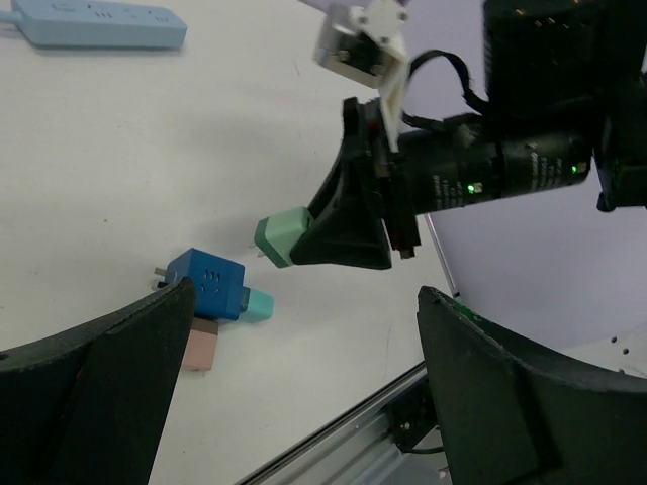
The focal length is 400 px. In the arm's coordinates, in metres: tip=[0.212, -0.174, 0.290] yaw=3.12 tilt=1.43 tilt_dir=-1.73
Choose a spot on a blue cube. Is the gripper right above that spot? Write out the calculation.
Blue cube: at (216, 277)
Where the gripper would land: (92, 378)
Gap right in the image ≈ 0.069 m
Gap up in the image ≈ 0.095 m
Image right, in the arm's axes = (cos(yaw), sin(yaw)) = (cos(3.12), sin(3.12)) = (-1.000, 0.022)
Image up, in the arm's axes = (-sin(yaw), cos(yaw)) = (-0.022, -1.000)
Move = gap right × image right + gap up × image up = 0.069 × (-1.000, 0.022) + 0.095 × (-0.022, -1.000) = (-0.071, -0.093) m
Target = tip + move = (0.212, -0.174) + (-0.071, -0.093) = (0.141, -0.267) m
Distance to move = √((-0.071)² + (-0.093)²) = 0.117 m
Lined up (within 0.02 m)? 0.117 ≥ 0.02, so no
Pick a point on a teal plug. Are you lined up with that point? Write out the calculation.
Teal plug: at (279, 231)
Where the gripper would land: (92, 378)
Gap right in the image ≈ 0.063 m
Gap up in the image ≈ 0.097 m
Image right, in the arm's axes = (cos(yaw), sin(yaw)) = (cos(3.12), sin(3.12)) = (-1.000, 0.022)
Image up, in the arm's axes = (-sin(yaw), cos(yaw)) = (-0.022, -1.000)
Move = gap right × image right + gap up × image up = 0.063 × (-1.000, 0.022) + 0.097 × (-0.022, -1.000) = (-0.065, -0.096) m
Target = tip + move = (0.212, -0.174) + (-0.065, -0.096) = (0.147, -0.270) m
Distance to move = √((-0.065)² + (-0.096)²) = 0.116 m
Lined up (within 0.02 m)? 0.116 ≥ 0.02, so no
